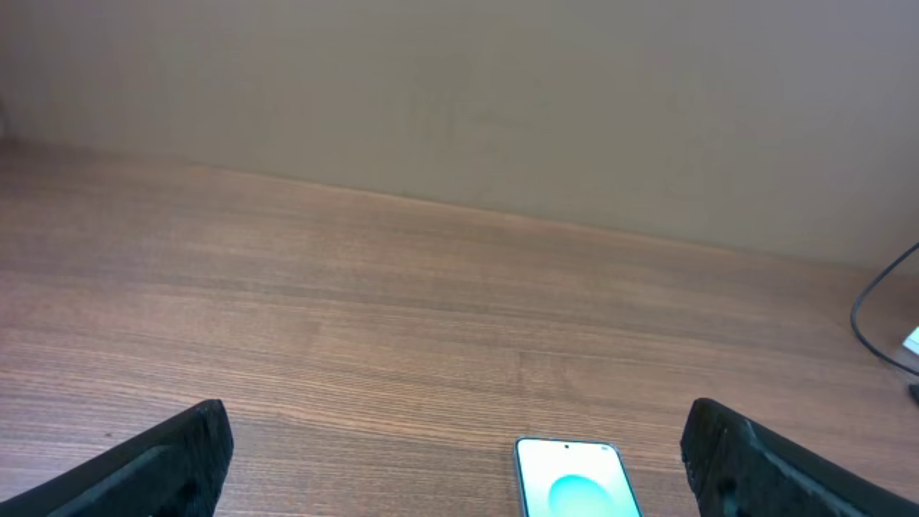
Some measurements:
Input: Tell me the horizontal and vertical moves to align the end effector with the phone. In cm, please. Digits only. Positive means right and down.
Output: (+6.8, +16.9)
Input: Along the approach direction, how far is the phone past the fingertips in cm? Digits only.
Output: 12.4
